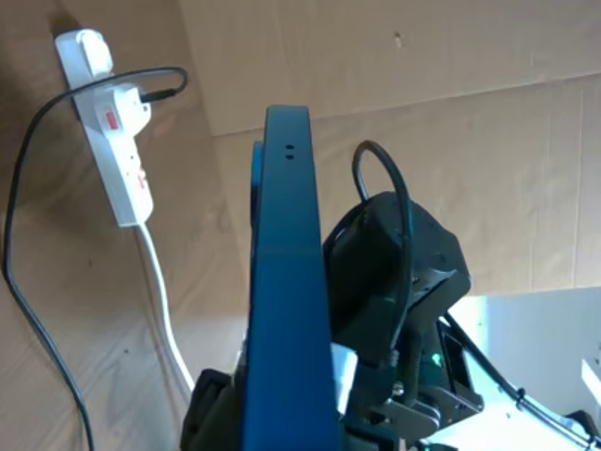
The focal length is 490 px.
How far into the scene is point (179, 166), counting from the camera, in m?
0.764m
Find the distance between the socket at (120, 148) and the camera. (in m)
0.519m
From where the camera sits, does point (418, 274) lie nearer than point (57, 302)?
Yep
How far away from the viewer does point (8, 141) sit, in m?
0.383m
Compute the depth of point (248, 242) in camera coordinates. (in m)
1.059m
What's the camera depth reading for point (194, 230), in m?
0.786m
